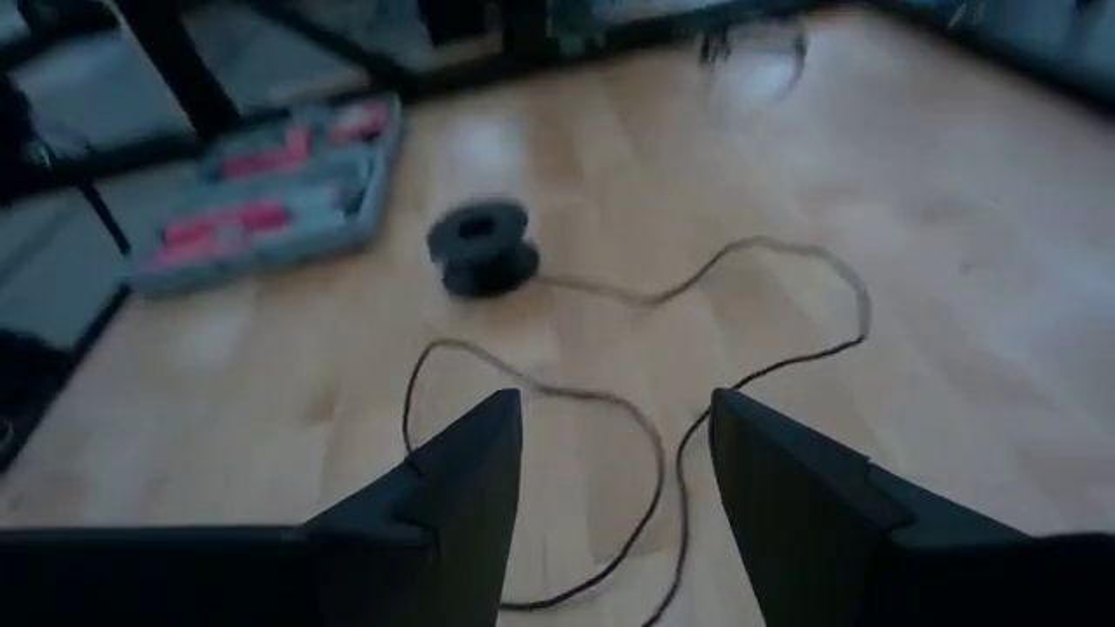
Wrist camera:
Let me know the depth of the puck. Answer in m.
Answer:
0.349m
How wide is the puck, so I know how far to open the claw? Answer in m.
Answer:
0.057m
